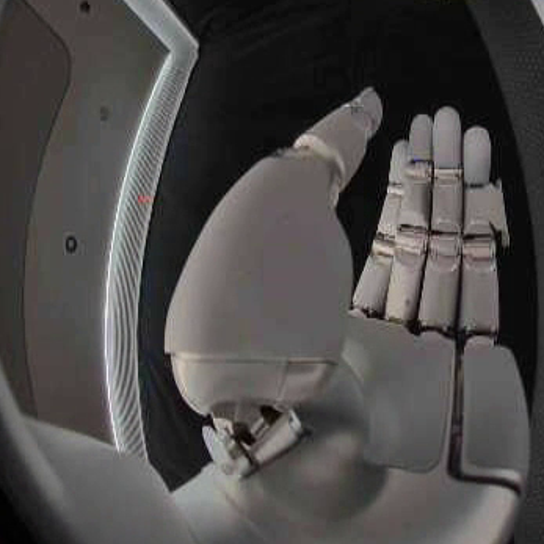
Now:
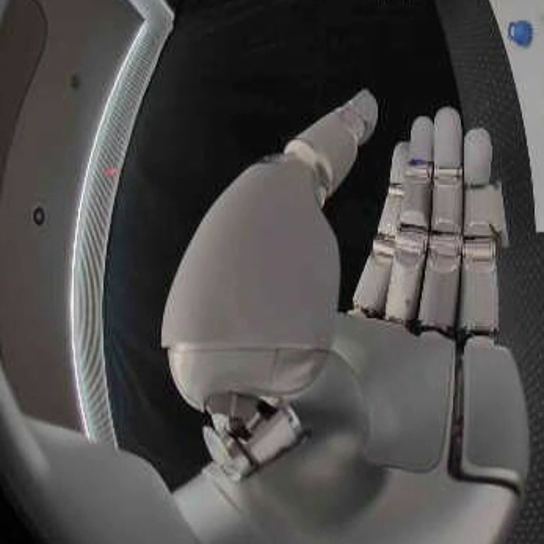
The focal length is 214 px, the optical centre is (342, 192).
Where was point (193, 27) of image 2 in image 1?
[219, 55]
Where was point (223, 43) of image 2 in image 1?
[250, 69]
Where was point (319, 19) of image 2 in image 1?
[346, 39]
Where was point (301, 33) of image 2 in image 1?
[330, 55]
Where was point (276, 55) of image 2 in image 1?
[306, 79]
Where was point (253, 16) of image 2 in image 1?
[279, 41]
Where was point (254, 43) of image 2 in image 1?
[283, 67]
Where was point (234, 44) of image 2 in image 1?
[262, 70]
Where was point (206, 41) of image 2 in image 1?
[233, 69]
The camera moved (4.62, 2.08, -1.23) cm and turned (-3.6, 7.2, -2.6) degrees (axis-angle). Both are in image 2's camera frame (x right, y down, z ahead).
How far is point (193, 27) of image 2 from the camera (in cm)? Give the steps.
Match in image 1: (219, 55)
Lens distortion: too large to triangulate
Estimated depth ≈ 111.8 cm
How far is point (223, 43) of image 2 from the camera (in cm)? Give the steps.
Match in image 1: (250, 69)
Lens distortion: too large to triangulate
Estimated depth ≈ 98.0 cm
